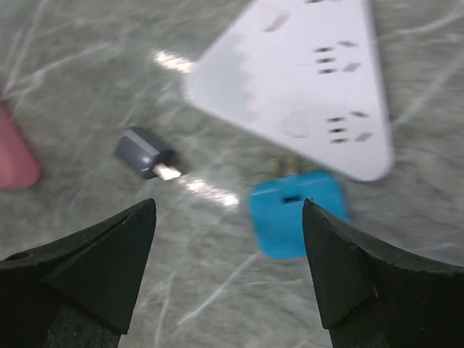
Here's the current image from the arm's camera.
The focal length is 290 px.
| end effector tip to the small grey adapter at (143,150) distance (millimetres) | 96 |
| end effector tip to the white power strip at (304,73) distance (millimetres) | 91 |
